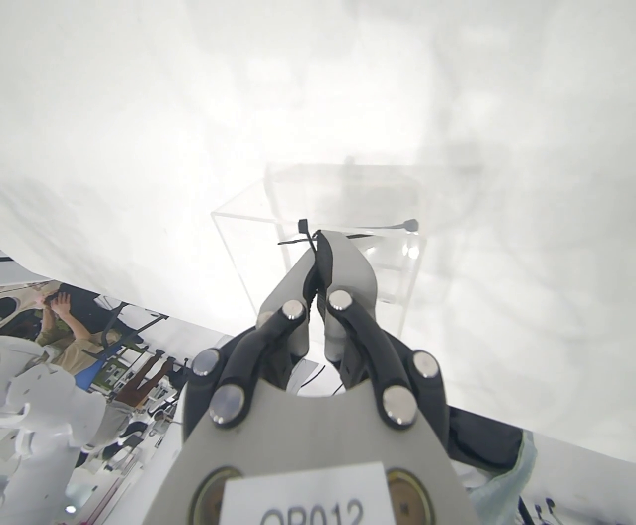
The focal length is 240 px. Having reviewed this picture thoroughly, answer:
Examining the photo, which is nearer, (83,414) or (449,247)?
(449,247)

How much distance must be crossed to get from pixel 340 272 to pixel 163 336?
4193 millimetres

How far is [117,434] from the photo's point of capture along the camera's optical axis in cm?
401.7

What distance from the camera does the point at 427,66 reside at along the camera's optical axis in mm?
79

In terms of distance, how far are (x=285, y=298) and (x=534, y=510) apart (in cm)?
367.0

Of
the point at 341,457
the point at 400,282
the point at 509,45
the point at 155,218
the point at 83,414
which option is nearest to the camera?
the point at 341,457

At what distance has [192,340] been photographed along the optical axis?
2906 millimetres

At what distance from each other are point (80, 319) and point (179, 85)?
8.456ft

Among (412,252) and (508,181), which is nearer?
(508,181)

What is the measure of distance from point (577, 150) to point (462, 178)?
35mm

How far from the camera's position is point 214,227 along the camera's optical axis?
0.576 feet

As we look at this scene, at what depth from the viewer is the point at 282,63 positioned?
9.3cm

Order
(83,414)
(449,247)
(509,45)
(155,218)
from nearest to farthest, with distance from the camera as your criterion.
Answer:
(509,45) < (449,247) < (155,218) < (83,414)

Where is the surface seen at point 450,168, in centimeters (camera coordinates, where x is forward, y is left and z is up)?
(9.7, -5.6, 3.5)

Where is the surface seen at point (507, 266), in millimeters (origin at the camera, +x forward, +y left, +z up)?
(116, -96, -9)

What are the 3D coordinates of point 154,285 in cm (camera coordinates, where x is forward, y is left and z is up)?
(29.2, 22.1, -4.6)

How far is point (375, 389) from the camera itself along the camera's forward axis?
60 millimetres

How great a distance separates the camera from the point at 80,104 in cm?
14.3

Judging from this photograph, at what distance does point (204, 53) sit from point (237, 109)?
0.96 inches

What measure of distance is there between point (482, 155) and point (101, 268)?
17.96 inches

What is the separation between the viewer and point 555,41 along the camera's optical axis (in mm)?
66

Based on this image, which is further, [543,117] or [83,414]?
[83,414]

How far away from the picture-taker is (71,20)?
0.362 ft
